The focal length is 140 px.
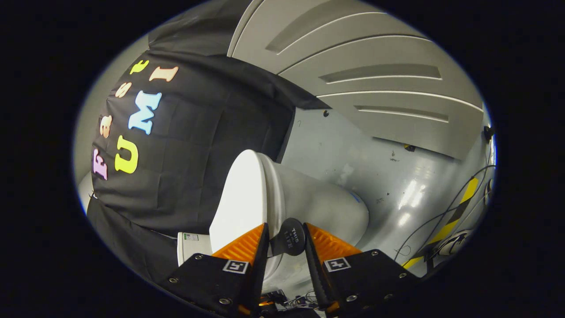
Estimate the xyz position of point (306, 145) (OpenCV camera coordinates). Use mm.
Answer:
(117, -125, 822)

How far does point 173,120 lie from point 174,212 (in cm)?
84.1

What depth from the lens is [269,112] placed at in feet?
3.618

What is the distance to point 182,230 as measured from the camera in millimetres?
903

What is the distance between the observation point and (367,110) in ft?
0.893

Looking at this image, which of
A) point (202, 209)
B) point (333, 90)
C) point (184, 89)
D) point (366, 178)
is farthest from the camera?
point (202, 209)

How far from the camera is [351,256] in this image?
70 mm

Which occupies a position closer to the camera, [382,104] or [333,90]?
[382,104]

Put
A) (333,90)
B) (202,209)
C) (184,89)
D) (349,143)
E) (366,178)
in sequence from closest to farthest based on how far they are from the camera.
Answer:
(333,90) < (366,178) < (349,143) < (184,89) < (202,209)

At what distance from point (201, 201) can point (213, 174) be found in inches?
11.36

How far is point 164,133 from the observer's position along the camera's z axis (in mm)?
773

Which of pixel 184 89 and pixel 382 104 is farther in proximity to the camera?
pixel 184 89

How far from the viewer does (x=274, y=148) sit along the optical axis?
1179 mm

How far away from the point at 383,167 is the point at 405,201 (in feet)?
0.545

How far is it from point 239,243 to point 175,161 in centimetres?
110.1

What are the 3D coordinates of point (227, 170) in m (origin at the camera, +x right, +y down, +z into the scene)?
(-0.451, 0.051, 1.050)

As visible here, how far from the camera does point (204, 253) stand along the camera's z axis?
0.368 metres

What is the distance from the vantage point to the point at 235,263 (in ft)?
0.216

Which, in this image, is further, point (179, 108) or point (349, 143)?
point (179, 108)

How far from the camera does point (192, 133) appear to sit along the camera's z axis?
2.873 ft

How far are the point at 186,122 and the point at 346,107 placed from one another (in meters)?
1.046

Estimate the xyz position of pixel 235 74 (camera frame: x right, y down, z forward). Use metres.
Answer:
(-0.398, -0.811, 0.875)

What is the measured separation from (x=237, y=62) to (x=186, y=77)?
440 mm
